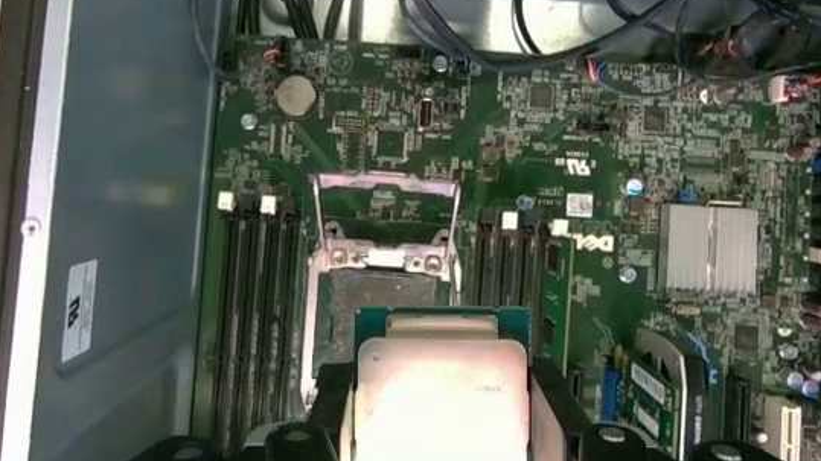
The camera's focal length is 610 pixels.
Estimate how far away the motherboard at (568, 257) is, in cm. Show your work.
Actual span ≈ 30.1 cm
Edges: (205, 241), (808, 269)
Span in pixels = √((808 - 205)² + (269 - 241)²) = 604 px
Distance from the camera = focal length · actual span / span in pixels = 610 · 30.1 / 604 = 30.4 cm
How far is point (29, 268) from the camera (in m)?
0.153
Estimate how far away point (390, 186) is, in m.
0.303
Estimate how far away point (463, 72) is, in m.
0.305
